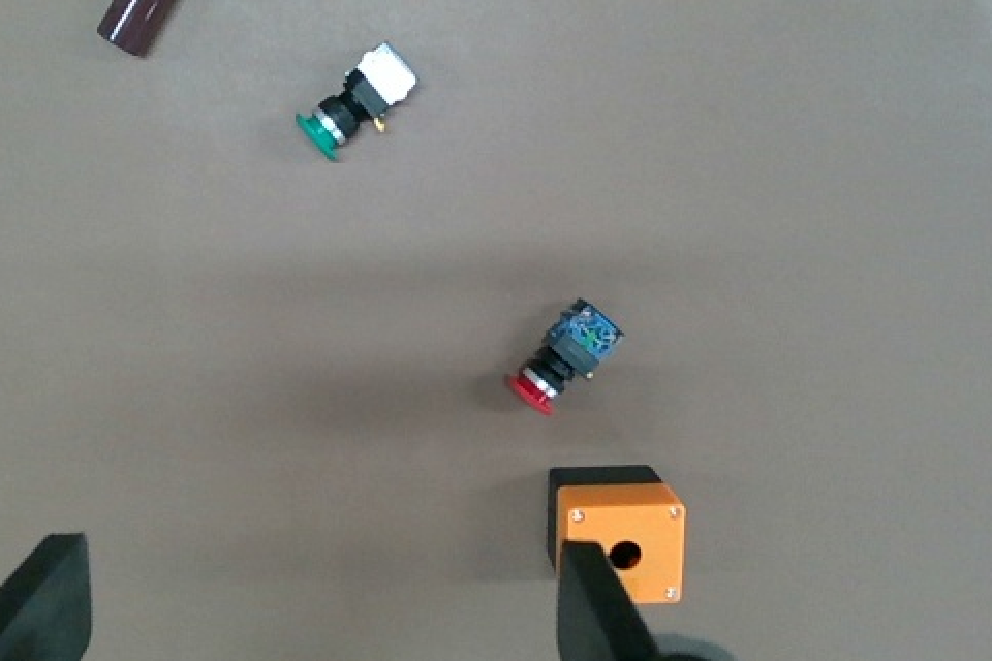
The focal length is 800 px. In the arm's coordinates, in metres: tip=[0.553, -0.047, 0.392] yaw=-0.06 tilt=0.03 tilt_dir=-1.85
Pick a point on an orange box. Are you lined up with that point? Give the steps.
Orange box: pixel (616, 531)
Spot straight below the gripper: (365, 271)
Offset right in the image ~ 0.165 m
Offset up in the image ~ -0.167 m
Image right, in the arm's axes = (cos(yaw), sin(yaw)) = (cos(-0.06), sin(-0.06)) = (0.998, -0.060)
Image up, in the arm's axes = (-sin(yaw), cos(yaw)) = (0.060, 0.998)
Move = offset right * image right + offset up * image up = 0.165 * (0.998, -0.060) + (-0.167) * (0.060, 0.998) = (0.155, -0.177) m
Target = tip + move = (0.553, -0.047) + (0.155, -0.177) = (0.708, -0.224) m
Distance to move = sqrt(0.155**2 + (-0.177)**2) = 0.235 m
Lined up (within 0.02 m)? 0.235 >= 0.02, so no
